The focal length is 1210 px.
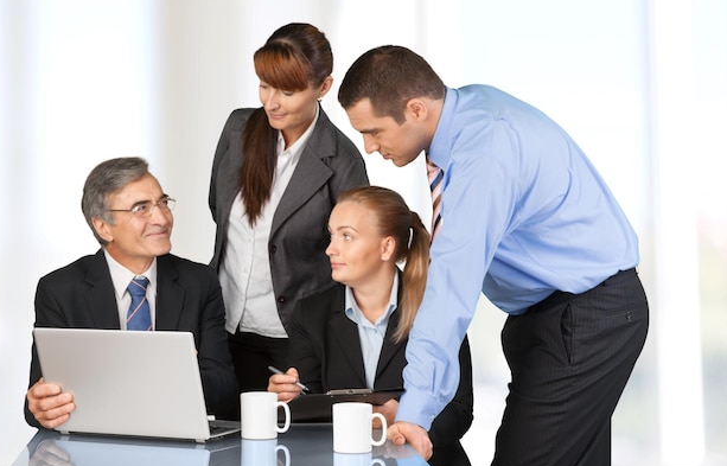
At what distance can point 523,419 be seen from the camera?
111 inches

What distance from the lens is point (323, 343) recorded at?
3.06 meters

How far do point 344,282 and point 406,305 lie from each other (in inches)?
6.6

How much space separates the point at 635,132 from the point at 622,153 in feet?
0.35

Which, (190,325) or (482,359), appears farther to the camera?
(482,359)

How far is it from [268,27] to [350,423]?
3335 mm

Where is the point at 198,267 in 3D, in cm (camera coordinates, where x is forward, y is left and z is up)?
(321, 44, -9)

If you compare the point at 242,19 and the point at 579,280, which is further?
the point at 242,19

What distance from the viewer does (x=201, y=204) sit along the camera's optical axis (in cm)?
535

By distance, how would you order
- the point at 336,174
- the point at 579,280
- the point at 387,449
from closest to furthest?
the point at 387,449, the point at 579,280, the point at 336,174

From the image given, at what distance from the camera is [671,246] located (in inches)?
204

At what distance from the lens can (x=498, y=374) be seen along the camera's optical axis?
5.45 metres

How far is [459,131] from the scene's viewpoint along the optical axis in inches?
103

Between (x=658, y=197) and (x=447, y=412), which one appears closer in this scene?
(x=447, y=412)

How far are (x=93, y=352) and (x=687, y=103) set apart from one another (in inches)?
135

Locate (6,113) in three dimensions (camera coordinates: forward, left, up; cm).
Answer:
(522, 154, 52)

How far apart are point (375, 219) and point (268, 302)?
45 cm

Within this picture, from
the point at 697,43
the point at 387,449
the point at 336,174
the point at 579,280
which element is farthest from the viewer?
the point at 697,43

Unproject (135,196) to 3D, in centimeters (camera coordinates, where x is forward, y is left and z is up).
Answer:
(313, 59, 9)

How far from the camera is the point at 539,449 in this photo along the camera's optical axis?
2.79 m

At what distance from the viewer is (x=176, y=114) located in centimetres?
537

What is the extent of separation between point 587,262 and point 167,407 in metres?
0.99

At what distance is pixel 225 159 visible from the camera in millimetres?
3415
